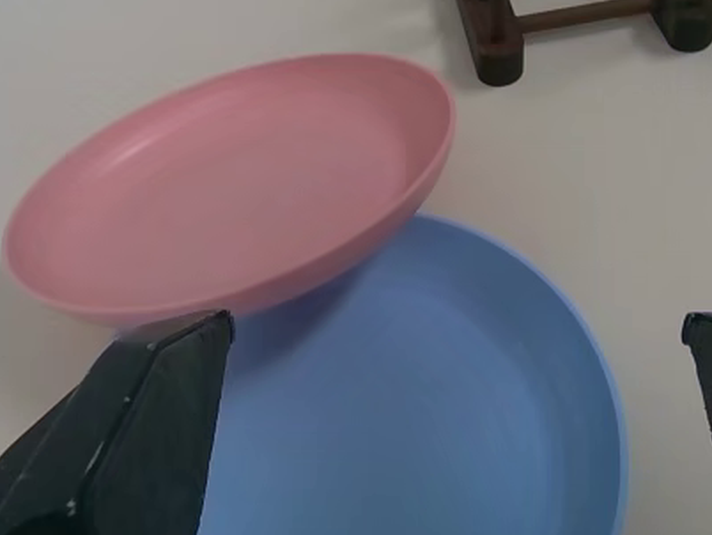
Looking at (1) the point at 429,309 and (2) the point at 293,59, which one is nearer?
(1) the point at 429,309

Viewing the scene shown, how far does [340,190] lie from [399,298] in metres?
0.05

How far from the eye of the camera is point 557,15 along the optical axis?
1.032 ft

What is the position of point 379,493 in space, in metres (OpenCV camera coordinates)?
(0.007, 0.067, 0.205)

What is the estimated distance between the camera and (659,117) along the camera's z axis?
0.897 feet

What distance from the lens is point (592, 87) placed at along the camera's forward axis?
11.39 inches

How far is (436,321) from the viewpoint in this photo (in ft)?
0.77

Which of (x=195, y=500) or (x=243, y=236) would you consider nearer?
(x=195, y=500)

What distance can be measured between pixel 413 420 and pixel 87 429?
0.16 m

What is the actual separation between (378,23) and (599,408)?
0.23m

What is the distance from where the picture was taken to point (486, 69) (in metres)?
0.31

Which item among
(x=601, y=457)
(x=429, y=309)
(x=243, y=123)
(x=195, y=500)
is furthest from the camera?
(x=243, y=123)

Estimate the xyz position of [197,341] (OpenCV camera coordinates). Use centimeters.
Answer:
(-1.9, 0.9, 8.8)

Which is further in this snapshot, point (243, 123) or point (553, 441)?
point (243, 123)

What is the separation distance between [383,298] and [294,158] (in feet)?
0.26

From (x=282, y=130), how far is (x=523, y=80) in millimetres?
107

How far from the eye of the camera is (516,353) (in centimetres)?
21.9

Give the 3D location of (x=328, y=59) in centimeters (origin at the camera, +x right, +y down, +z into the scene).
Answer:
(-1.1, -9.1, 31.0)

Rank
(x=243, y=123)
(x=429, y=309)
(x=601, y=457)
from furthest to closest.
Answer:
(x=243, y=123) > (x=429, y=309) > (x=601, y=457)

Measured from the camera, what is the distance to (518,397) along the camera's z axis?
0.21 m

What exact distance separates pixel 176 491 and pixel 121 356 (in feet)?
0.05

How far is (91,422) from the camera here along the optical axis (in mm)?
68

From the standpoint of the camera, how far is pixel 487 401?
214 mm
